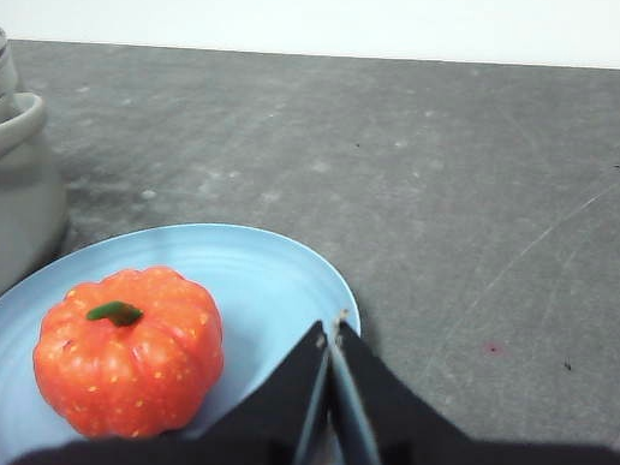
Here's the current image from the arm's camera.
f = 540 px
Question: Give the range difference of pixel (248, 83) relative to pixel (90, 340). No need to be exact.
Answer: Pixel (248, 83) sits 44 centimetres further back.

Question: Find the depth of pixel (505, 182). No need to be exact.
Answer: It's about 43 centimetres away.

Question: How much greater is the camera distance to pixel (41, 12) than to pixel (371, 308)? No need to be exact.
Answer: The gap is 55 centimetres.

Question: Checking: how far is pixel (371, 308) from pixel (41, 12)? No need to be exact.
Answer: I get 81 centimetres.

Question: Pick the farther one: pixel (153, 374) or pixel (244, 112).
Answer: Pixel (244, 112) is further.

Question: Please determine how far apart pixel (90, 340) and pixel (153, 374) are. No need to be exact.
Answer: ~3 centimetres

